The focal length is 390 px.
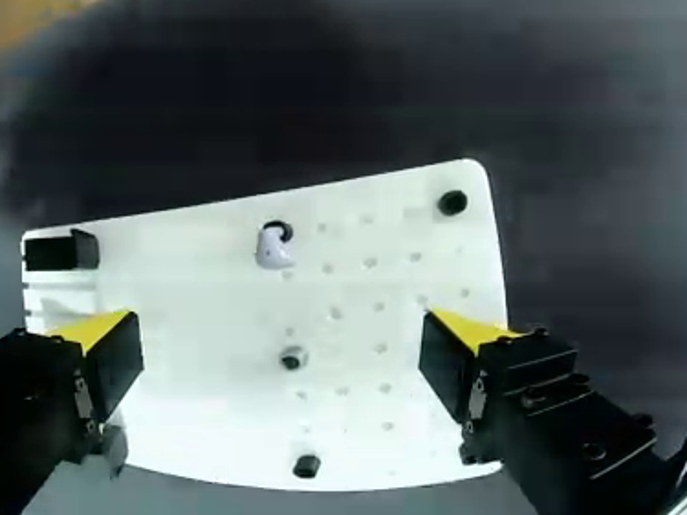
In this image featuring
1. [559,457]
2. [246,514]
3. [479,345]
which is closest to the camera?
[559,457]

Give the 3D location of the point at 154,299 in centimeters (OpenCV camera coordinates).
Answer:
(-10.0, 2.6, 19.2)

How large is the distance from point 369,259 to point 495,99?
0.10 metres

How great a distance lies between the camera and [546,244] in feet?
0.57

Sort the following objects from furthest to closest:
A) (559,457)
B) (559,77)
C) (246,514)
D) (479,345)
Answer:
(246,514)
(559,77)
(479,345)
(559,457)

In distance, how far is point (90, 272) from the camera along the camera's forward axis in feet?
0.65

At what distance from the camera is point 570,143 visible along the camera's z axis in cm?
17.0

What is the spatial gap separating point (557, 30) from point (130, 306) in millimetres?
289

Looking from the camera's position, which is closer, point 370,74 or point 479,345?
point 479,345

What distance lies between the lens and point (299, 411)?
0.597 ft

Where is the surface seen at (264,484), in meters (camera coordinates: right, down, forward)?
(-0.038, 0.128, 0.185)

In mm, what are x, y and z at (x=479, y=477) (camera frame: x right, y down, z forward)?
(75, 122, 177)

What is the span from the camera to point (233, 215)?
186 millimetres

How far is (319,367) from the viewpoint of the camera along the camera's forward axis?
181 mm

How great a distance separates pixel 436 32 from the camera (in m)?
0.18

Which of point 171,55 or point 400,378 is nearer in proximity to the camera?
point 400,378

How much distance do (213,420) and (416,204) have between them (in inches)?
5.98

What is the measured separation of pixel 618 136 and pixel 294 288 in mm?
190

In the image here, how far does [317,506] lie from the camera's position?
0.19m

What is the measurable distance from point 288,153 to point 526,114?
0.12 m

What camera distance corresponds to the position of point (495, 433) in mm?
76

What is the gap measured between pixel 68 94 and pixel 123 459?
0.26 meters
